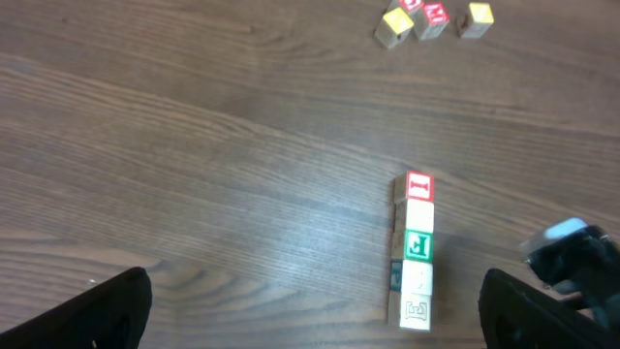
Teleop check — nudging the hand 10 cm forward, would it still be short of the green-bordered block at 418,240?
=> Yes.
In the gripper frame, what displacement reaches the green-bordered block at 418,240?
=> It's 11 cm to the right, 12 cm down and 18 cm forward.
